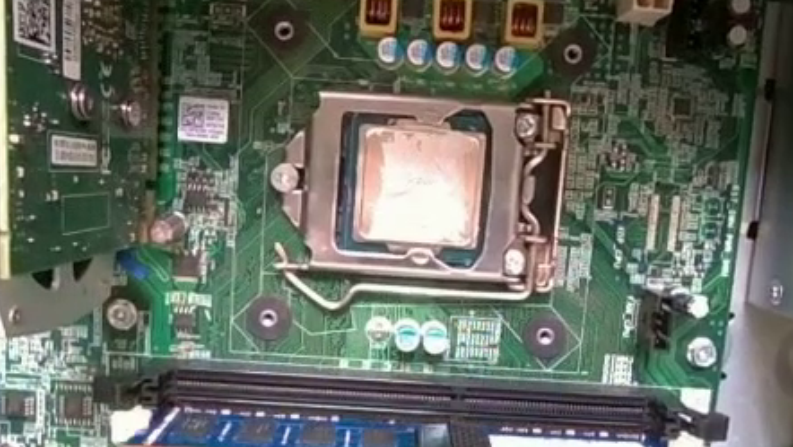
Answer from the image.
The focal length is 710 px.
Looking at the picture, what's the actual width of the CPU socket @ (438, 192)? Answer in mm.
51 mm.

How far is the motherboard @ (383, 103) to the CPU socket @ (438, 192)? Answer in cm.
2.7 cm.

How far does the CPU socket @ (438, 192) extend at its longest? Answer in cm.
7.3 cm.

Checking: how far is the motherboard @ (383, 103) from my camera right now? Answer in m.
0.181 m.

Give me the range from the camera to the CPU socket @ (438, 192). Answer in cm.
18.2 cm.

